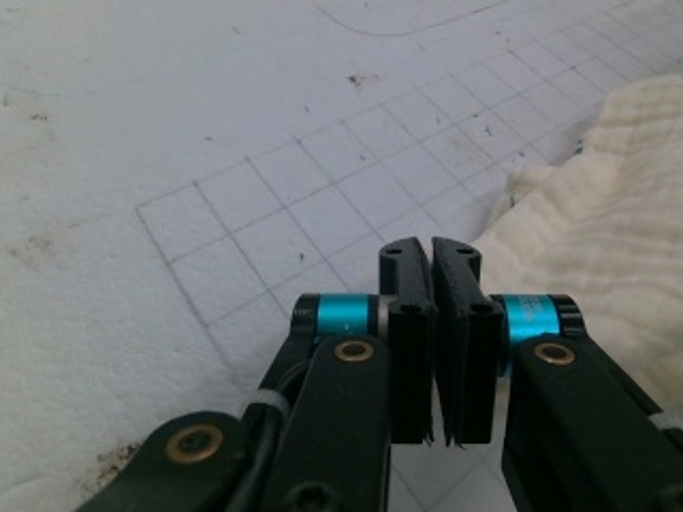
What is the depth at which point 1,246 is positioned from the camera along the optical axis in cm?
13.8

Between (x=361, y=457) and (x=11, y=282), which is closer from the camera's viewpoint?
(x=361, y=457)

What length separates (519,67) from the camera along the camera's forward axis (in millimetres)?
211

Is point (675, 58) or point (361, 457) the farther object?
point (675, 58)

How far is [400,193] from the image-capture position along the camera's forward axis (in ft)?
0.53

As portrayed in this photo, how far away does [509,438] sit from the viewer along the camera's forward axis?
0.250ft

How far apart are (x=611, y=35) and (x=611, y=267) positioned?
0.586ft

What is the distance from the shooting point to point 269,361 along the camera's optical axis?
0.12m

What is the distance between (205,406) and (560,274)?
106mm

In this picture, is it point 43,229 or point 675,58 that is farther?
point 675,58

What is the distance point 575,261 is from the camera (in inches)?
5.39

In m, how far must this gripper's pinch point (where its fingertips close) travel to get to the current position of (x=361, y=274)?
0.03

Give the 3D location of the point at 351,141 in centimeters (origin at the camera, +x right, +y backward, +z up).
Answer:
(0.4, -17.3, 4.3)

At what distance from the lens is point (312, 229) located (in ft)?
0.49

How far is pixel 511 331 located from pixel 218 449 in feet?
0.17

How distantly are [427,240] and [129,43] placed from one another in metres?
0.14

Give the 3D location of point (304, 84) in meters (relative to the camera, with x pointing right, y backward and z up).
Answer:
(-0.015, -0.188, 0.070)

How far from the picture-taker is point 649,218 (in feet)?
0.45

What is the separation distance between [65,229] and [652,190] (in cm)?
19.0

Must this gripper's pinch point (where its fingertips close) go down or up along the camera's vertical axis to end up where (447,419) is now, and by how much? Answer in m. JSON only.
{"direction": "down", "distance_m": 0.025}

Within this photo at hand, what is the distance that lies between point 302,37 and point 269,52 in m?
0.02

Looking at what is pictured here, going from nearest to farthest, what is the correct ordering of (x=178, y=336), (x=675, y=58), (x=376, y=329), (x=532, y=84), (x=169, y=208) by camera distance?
(x=376, y=329), (x=178, y=336), (x=169, y=208), (x=532, y=84), (x=675, y=58)

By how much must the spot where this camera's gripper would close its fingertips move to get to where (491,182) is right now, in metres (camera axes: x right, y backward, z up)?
(0.037, -0.058, 0.034)

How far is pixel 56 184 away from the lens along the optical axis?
151 mm

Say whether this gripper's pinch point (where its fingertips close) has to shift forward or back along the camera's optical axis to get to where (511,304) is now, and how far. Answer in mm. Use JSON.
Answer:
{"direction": "back", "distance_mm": 30}

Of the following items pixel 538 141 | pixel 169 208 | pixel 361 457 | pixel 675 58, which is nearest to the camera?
pixel 361 457

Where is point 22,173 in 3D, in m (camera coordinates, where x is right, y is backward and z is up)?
(-0.100, -0.153, 0.026)
